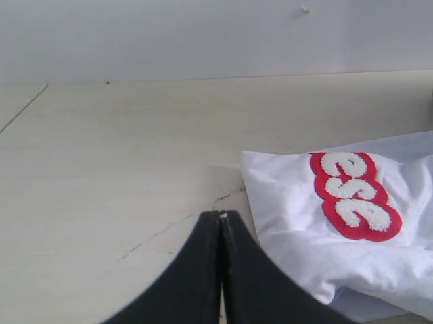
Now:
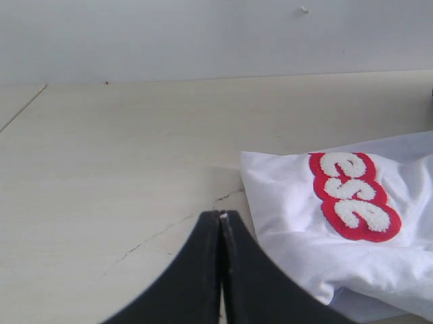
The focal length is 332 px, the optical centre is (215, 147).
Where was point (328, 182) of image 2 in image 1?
[329, 182]
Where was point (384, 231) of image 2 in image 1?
[385, 230]
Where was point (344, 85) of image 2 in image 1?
[345, 85]
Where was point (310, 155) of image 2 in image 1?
[311, 155]
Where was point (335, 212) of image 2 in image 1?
[336, 211]
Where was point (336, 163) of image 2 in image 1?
[337, 163]
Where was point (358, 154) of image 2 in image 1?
[359, 153]
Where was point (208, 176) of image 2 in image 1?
[208, 176]
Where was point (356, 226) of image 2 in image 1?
[357, 225]
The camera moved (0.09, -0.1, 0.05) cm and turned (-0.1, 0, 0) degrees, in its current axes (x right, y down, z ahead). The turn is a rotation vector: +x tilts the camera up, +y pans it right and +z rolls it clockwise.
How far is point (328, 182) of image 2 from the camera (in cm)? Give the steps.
Same point in image 1: (329, 182)
Lens distortion: small
Without the rotation = (329, 182) rotated by (0.1, 0, 0) degrees = (329, 181)
Disparity in x = 329 − 328 = 1 px, too small to triangulate
Depth ≈ 34.1 cm
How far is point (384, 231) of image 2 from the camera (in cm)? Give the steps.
Same point in image 1: (385, 230)
Lens distortion: small
Without the rotation = (385, 230) rotated by (0.1, 0, 0) degrees = (385, 229)
Disparity in y = 229 − 231 = -2 px, too small to triangulate
Depth ≈ 29.1 cm
